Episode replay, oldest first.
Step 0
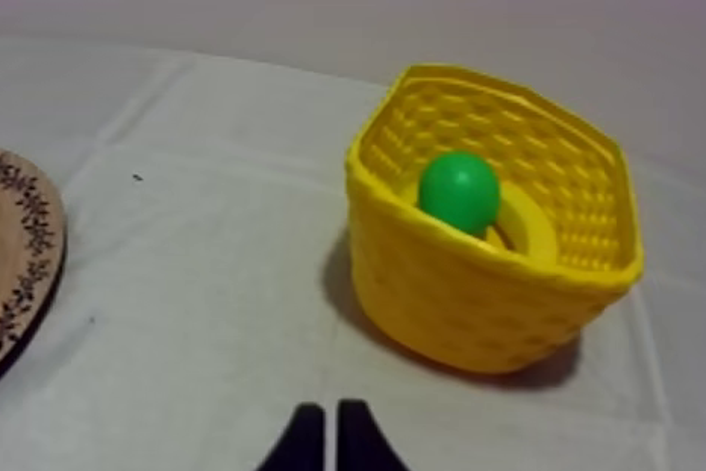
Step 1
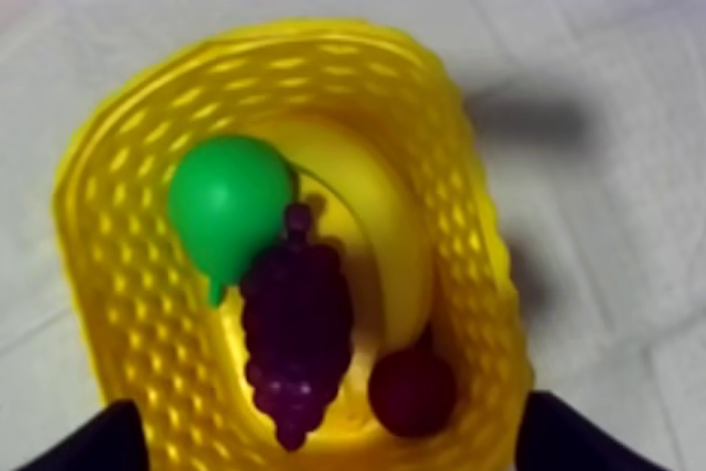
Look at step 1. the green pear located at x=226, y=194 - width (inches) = 2.6
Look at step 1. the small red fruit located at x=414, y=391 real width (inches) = 1.7
